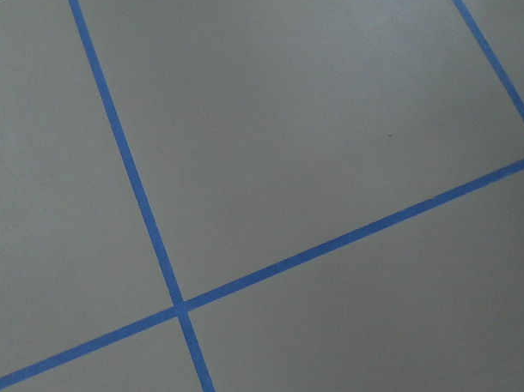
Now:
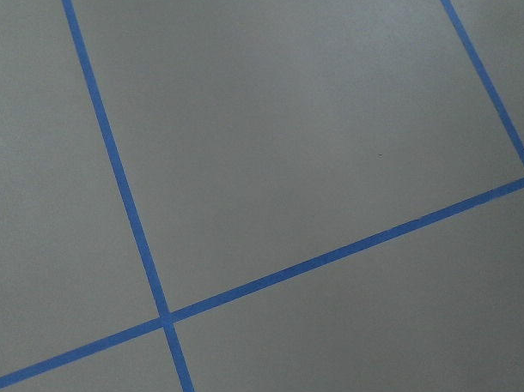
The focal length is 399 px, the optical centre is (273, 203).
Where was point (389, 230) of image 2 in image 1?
[403, 210]
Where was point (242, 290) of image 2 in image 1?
[256, 276]
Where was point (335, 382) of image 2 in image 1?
[355, 367]
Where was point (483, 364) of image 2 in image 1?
[506, 343]
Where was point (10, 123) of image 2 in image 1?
[19, 119]
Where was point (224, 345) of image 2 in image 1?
[240, 332]
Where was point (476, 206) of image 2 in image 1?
[490, 183]
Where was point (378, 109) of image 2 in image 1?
[385, 91]
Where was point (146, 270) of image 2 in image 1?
[158, 259]
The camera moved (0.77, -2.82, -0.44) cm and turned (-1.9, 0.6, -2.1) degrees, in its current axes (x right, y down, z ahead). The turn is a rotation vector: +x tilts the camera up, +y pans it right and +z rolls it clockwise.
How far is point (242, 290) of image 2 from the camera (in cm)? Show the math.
In image 1: (256, 276)
Lens distortion: small
Corrected for the turn = (256, 276) rotated by (1.9, -0.6, 2.1) degrees = (250, 262)
Parallax in y = 262 - 290 = -28 px
Pixels from centre = 262 - 203 = 59 px
Depth = (focal length * move down - pixels from centre * move ahead) / parallax = (399 * (-2.82) - 59 * (-0.44)) / (-28) = (-1125.18 - (-25.96)) / (-28) = -1099.22 / (-28) = 39.3 cm
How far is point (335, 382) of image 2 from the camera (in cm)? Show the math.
In image 1: (355, 367)
Lens distortion: small
Corrected for the turn = (355, 367) rotated by (1.9, -0.6, 2.1) degrees = (344, 354)
Parallax in y = 354 - 382 = -28 px
Pixels from centre = 354 - 203 = 151 px
Depth = (focal length * move down - pixels from centre * move ahead) / parallax = (399 * (-2.82) - 151 * (-0.44)) / (-28) = (-1125.18 - (-66.44)) / (-28) = -1058.74 / (-28) = 37.8 cm
